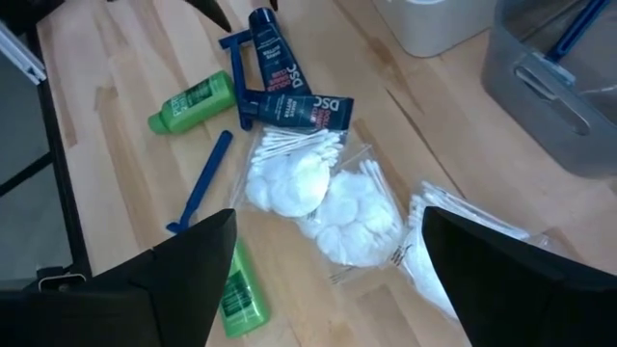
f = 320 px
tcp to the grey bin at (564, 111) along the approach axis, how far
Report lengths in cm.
9.5 cm
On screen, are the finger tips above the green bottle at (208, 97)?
no
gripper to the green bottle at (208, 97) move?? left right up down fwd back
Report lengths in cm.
left: 11.0 cm, up: 1.5 cm, forward: 22.6 cm
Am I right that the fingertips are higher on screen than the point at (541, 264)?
yes
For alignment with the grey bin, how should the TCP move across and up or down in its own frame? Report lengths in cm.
right: 14.7 cm, up: 2.4 cm
